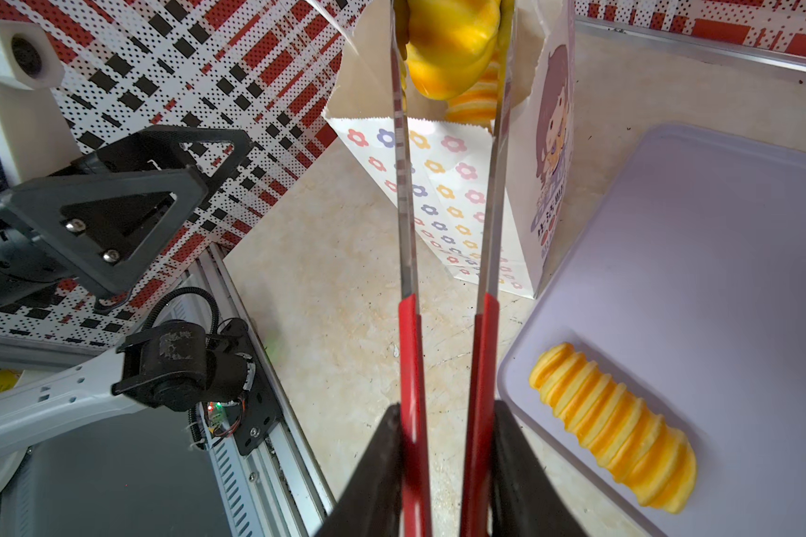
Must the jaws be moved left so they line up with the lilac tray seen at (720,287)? no
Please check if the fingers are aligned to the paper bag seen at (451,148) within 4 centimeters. no
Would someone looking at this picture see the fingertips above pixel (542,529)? yes
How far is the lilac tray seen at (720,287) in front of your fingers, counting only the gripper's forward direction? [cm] 19.8 centimeters
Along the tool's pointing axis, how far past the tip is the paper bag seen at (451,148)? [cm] 11.9 centimeters
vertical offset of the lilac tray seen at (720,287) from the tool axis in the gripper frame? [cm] 8.5 centimeters down
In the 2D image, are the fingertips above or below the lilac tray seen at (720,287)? below
